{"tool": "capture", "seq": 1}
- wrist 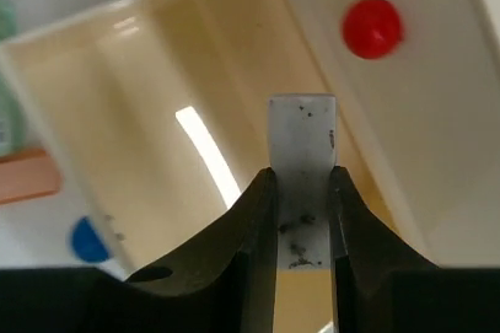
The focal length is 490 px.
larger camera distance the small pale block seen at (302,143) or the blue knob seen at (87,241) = The blue knob.
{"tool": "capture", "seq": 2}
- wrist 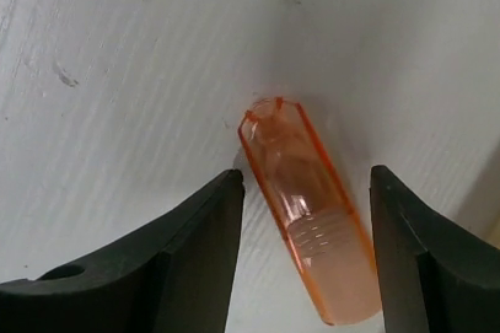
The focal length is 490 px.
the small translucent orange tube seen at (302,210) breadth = 0.9 inches.
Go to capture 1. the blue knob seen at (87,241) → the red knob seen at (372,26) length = 5.2 inches.
